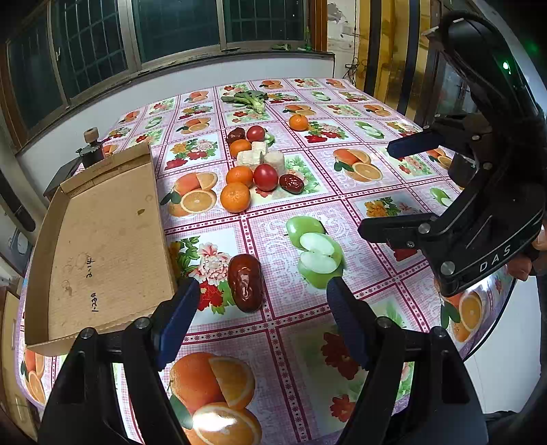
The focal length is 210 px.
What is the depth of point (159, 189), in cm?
27.8
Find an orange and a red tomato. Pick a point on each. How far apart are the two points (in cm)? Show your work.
Orange: pixel (236, 195), depth ≈ 22.3 cm
Red tomato: pixel (265, 176), depth ≈ 24.3 cm
Gap in the image plane ≈ 4.0 cm
Depth gap = 24.3 − 22.3 = 2.0 cm
Distance = √(gap in the image plane² + depth gap²) = √(4.0² + 2.0²) = 4.5 cm
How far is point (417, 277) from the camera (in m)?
0.162
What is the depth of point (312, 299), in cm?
16.7
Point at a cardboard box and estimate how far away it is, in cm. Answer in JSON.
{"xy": [101, 271], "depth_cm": 18.1}
